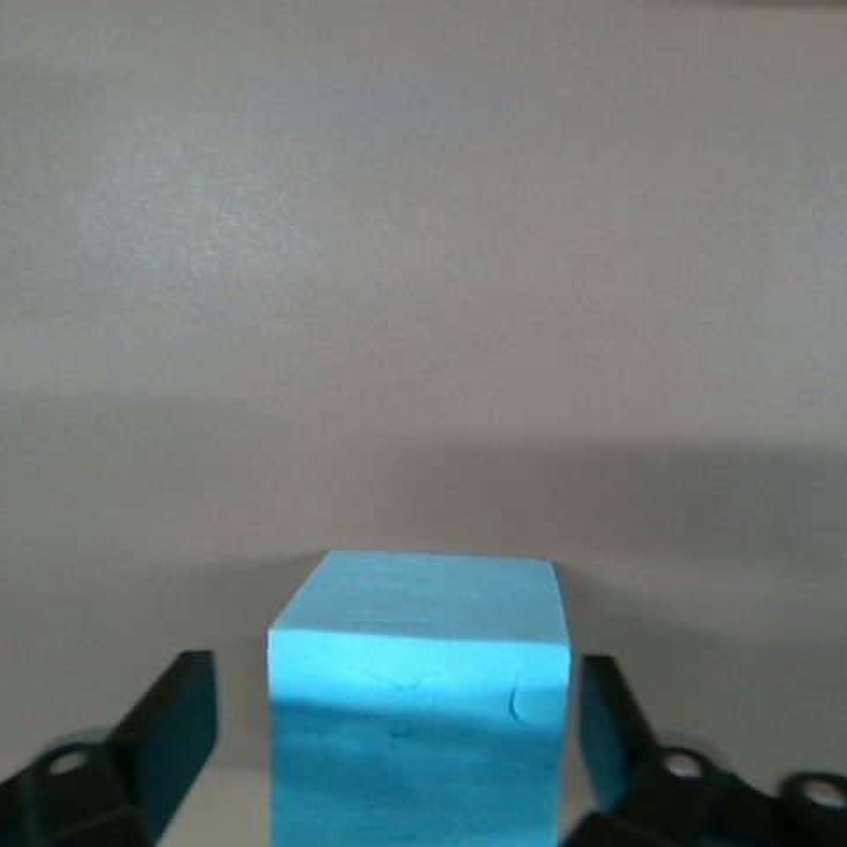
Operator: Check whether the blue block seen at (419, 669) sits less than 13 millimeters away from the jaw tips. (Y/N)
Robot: N
